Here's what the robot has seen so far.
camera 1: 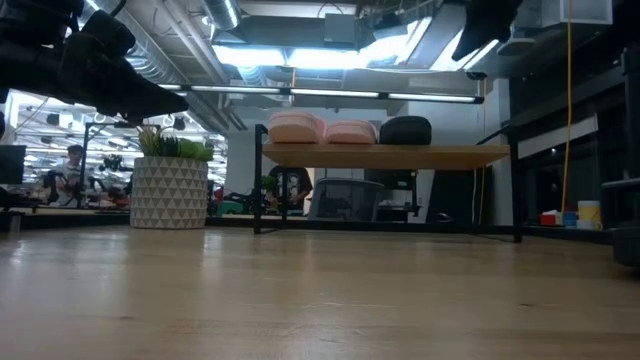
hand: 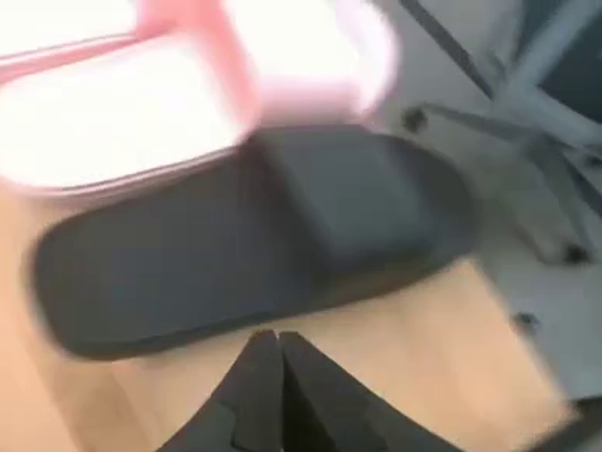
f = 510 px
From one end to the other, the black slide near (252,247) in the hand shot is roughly 22.9 cm.
